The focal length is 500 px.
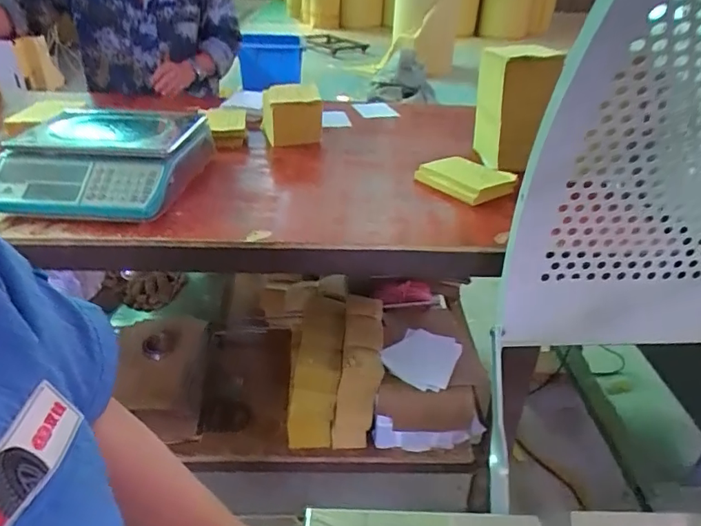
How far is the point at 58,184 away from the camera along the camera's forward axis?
800 mm

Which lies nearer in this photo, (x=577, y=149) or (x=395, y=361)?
(x=577, y=149)

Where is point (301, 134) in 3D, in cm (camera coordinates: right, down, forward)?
(-11.4, -29.8, 115.8)

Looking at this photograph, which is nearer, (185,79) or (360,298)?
(360,298)

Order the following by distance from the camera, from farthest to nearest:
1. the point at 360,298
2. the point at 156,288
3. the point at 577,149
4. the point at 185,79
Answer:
the point at 156,288
the point at 185,79
the point at 360,298
the point at 577,149

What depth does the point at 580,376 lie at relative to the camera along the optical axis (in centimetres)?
154.8

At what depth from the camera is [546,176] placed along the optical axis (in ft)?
1.875

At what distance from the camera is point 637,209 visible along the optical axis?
611 millimetres

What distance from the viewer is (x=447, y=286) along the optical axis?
1.254 meters

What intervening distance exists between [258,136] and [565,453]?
1.316 m

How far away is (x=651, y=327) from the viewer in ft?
2.289

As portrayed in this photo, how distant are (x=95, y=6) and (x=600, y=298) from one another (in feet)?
4.508

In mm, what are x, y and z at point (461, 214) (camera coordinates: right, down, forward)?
(201, -87, 907)

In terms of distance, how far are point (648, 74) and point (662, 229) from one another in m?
0.220

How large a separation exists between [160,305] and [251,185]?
655 millimetres

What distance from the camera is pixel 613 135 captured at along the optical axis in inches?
21.45

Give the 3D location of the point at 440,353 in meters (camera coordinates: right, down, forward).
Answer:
(0.189, 0.191, 1.046)

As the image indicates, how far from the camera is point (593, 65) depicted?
0.463 meters

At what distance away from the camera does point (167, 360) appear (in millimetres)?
1086

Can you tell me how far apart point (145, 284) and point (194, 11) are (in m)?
0.763

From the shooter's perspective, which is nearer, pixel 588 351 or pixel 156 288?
pixel 156 288

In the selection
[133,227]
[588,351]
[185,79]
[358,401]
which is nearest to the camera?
[133,227]

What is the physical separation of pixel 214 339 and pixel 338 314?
0.414 meters
